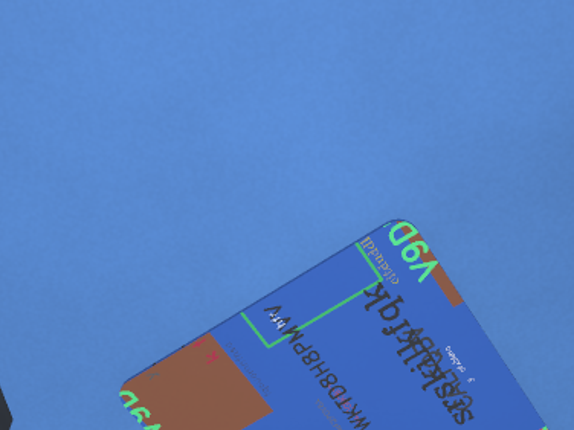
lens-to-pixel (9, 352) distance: 12.4 centimetres
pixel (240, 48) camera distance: 10.7 centimetres
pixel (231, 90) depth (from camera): 10.9 centimetres
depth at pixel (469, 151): 11.3 centimetres
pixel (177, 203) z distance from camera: 11.5 centimetres
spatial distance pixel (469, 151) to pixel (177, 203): 4.3 centimetres
